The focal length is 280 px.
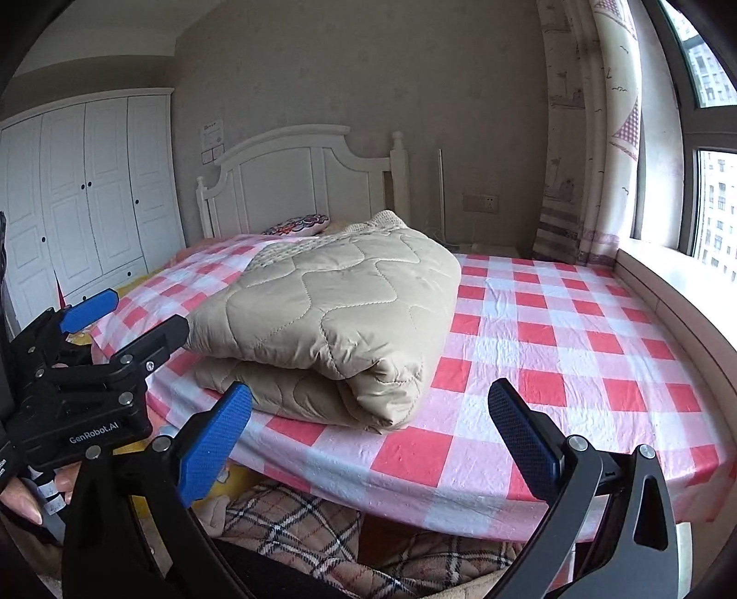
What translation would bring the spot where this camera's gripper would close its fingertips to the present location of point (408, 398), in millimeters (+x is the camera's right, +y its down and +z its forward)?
(28, 35, 80)

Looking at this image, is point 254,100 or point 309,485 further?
point 254,100

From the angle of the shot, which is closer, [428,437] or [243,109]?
[428,437]

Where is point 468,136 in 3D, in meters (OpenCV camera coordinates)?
(0.447, -0.771, 1.089)

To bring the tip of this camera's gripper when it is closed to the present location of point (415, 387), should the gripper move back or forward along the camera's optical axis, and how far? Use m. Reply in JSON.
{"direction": "forward", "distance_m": 0.085}

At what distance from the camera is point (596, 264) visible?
55.7 centimetres

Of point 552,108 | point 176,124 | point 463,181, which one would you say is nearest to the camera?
point 552,108

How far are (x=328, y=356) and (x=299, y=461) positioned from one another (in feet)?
0.422

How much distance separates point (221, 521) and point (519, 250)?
1.436 m

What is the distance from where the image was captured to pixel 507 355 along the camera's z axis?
33.2cm

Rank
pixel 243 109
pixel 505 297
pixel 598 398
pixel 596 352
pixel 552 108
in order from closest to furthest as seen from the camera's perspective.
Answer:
pixel 598 398 < pixel 596 352 < pixel 505 297 < pixel 552 108 < pixel 243 109

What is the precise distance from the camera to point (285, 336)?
8.48 inches

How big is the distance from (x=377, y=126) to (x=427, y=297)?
4.229ft

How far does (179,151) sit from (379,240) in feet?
8.127

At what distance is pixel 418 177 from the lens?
1.264 meters

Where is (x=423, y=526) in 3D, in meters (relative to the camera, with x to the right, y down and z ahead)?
(0.046, 0.195, 0.194)

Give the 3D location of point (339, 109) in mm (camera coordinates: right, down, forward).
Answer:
(-166, -1027, 1244)

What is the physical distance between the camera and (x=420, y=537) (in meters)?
0.315

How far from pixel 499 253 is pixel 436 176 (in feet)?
1.523

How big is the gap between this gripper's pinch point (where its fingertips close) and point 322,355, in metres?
0.086

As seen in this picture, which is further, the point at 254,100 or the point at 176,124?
the point at 176,124

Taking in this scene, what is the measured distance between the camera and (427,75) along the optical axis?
40.07 inches

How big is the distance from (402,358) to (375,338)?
0.025 metres

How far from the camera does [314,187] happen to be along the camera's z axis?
57.12 inches

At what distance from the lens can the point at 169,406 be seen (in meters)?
0.318

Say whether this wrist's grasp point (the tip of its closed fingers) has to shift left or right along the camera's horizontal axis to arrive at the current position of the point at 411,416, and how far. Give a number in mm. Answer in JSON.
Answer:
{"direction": "right", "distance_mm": 32}

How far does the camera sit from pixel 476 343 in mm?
363
